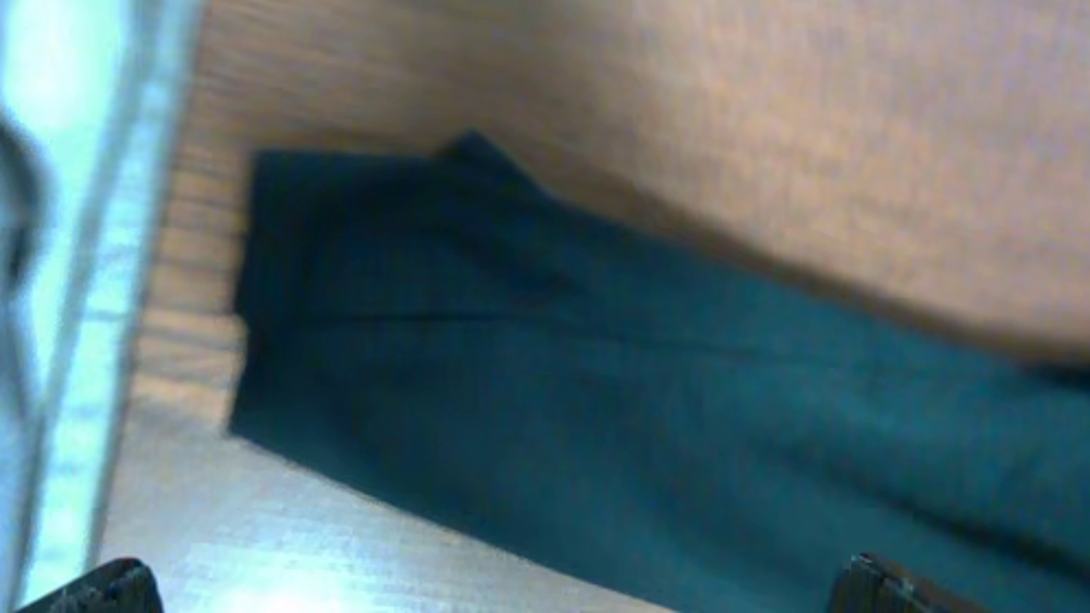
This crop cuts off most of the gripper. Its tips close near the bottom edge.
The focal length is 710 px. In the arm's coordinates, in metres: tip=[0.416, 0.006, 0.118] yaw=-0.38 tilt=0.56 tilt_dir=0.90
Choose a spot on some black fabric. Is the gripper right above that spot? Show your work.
Black fabric: at (675, 428)
Going straight down, the gripper lands at: (421, 483)
Gap right in the image ≈ 0.082 m
Gap up in the image ≈ 0.016 m
Image right, in the arm's axes = (cos(yaw), sin(yaw)) = (cos(-0.38), sin(-0.38)) = (0.929, -0.371)
Image up, in the arm's axes = (-sin(yaw), cos(yaw)) = (0.371, 0.929)
Move = gap right × image right + gap up × image up = 0.082 × (0.929, -0.371) + 0.016 × (0.371, 0.929) = (0.082, -0.016) m
Goal = tip + move = (0.416, 0.006) + (0.082, -0.016) = (0.498, -0.010) m
Length of the move = √(0.082² + (-0.016)²) = 0.084 m
Lined up (within 0.02 m)? 0.084 ≥ 0.02, so no
